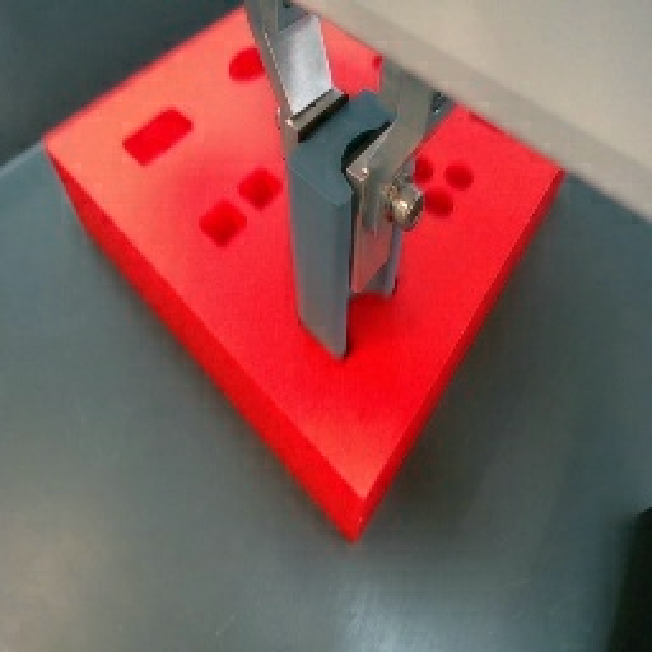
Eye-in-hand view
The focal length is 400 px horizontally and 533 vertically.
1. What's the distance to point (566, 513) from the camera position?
17.9cm.
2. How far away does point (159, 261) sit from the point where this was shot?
17.8cm.
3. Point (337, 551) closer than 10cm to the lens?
No.
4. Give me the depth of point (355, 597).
16.3cm.
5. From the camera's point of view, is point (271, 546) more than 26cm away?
No.
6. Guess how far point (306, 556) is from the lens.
17.0cm.
